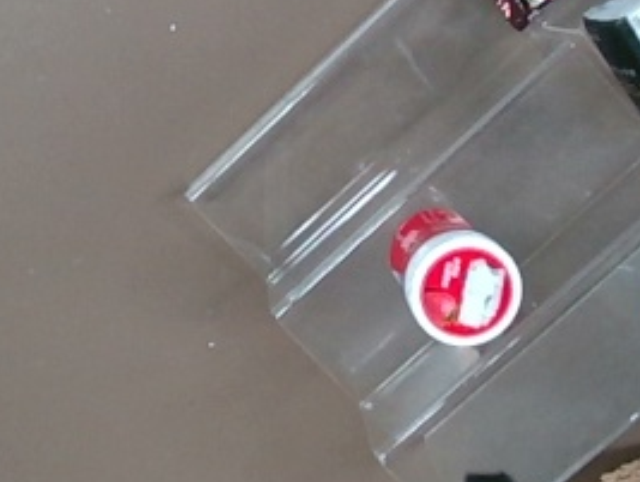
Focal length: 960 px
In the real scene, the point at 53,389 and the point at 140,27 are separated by 24.2cm, point to point.
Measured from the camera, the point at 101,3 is 56.7cm away.
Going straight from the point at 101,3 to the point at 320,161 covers 16.7cm.
